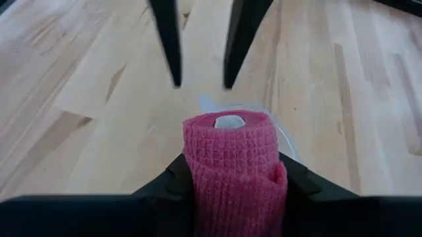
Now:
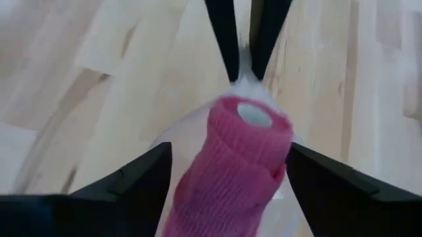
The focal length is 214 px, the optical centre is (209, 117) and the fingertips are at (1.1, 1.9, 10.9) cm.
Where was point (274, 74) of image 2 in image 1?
[271, 113]
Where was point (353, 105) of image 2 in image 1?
[356, 144]
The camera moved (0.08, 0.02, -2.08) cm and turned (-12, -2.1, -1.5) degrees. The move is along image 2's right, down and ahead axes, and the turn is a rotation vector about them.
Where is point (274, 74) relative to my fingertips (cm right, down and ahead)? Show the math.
In image 1: (271, 113)
Lens distortion: small
With the camera's turn undone = (271, 113) rotated by (12, 2.1, 1.5) degrees = (282, 69)
Shift in x = 282 - 274 = 8 px, too small to triangulate
Depth ≈ 25.5 cm
Right of the camera = (x - centre x) · depth / focal length = (274 - 209) · 25.5 / 214 = 7.7 cm
Down from the camera = (y - centre y) · depth / focal length = (74 - 117) · 25.5 / 214 = -5.1 cm
From the fingertips = (right, down, depth) - fingertips = (7.7, -5.1, 25.5) - (1.1, 1.9, 10.9) = (6.6, -7.0, 14.6) cm
Would the fingertips close on that exact spot? no
